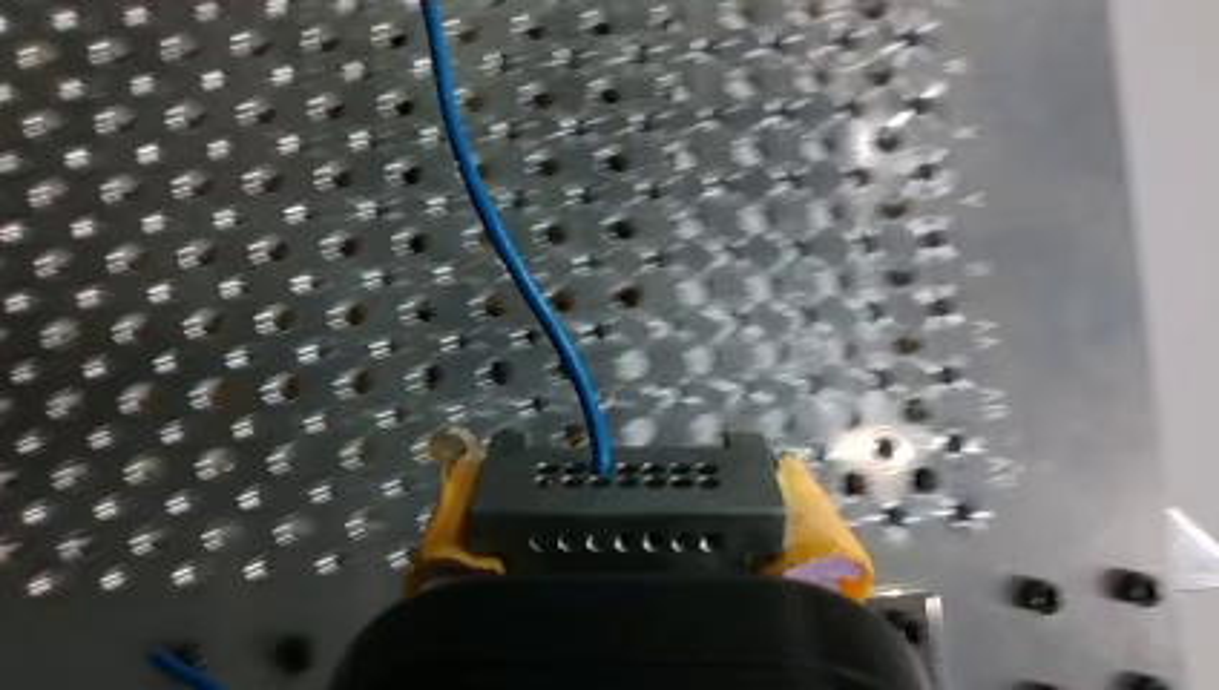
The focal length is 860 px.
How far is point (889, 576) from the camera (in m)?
0.249
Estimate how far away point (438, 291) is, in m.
0.247
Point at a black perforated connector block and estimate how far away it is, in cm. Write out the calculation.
Pixel: (682, 513)
Endpoints: (472, 501), (780, 501)
Span in the image = 780 - 472 = 308 px
True span: about 3.9 cm
Distance = focal length * true span / span in the image = 860 * 3.9 / 308 = 10.9 cm
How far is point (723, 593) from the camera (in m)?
0.080
